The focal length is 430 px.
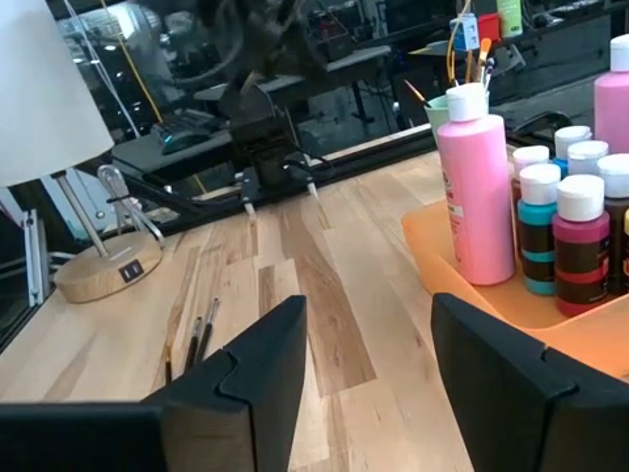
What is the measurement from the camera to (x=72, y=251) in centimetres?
71.0

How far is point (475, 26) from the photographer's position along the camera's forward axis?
2.115 meters

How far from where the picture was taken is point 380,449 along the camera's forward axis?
253 mm

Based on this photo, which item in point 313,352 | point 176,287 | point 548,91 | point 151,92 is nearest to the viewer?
point 313,352

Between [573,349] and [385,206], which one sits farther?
[385,206]

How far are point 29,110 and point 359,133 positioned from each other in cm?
338.6

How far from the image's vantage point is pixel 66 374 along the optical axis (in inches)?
16.97

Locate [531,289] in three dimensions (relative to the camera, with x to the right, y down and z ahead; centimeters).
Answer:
(17.4, 4.3, 33.1)

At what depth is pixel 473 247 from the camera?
13.54 inches

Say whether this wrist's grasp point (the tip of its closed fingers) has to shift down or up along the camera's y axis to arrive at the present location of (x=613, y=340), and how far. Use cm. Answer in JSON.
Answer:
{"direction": "down", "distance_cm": 3.9}

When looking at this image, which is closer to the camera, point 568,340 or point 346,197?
point 568,340

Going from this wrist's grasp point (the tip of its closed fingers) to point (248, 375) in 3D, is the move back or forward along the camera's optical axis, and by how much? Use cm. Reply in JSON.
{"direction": "back", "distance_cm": 4.4}

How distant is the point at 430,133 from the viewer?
763 millimetres

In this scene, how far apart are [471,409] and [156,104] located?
12.003ft

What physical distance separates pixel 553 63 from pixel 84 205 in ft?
13.470

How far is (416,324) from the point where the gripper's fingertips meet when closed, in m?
0.248

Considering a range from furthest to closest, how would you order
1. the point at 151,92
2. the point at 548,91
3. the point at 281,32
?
the point at 548,91
the point at 151,92
the point at 281,32

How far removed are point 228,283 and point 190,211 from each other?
0.851 feet

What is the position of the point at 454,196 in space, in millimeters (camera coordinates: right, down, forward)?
(112, -32, 333)

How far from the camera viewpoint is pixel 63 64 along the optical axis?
51.7 centimetres

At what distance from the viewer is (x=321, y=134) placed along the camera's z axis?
13.180 ft

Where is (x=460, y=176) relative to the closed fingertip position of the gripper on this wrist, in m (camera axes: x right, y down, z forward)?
(0.096, -0.064, 0.210)

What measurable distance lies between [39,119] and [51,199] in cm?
21.9

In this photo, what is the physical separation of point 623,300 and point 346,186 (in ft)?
1.617

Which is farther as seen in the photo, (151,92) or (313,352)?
(151,92)

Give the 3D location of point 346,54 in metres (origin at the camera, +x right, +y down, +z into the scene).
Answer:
(0.089, -0.496, 1.153)

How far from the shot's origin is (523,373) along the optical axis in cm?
6.3
